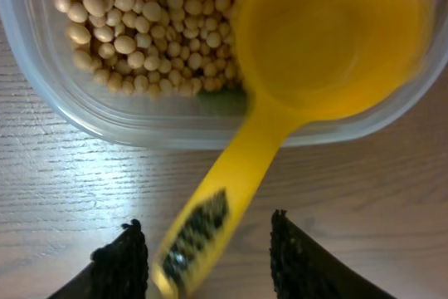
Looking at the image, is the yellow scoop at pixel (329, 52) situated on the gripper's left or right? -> right
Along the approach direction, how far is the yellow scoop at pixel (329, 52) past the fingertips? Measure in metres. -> 0.044
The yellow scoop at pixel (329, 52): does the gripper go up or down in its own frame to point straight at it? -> up
